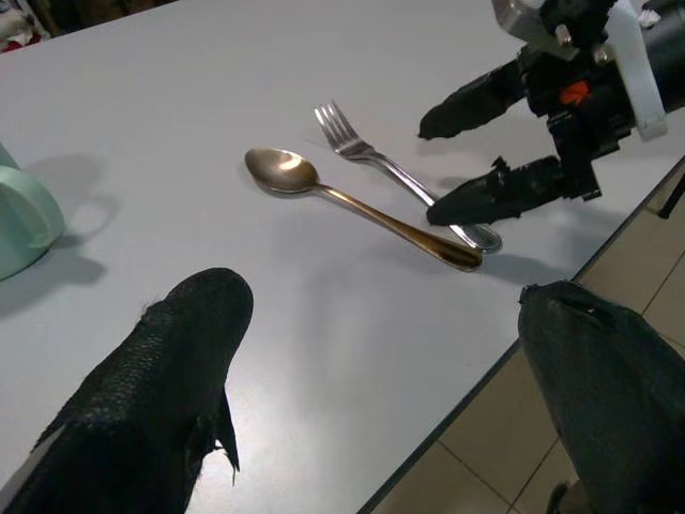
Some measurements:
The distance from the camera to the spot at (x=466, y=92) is 28 cm.
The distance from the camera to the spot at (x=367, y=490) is 19 cm.
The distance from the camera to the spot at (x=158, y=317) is 7 cm.
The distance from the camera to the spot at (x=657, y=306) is 101 cm.
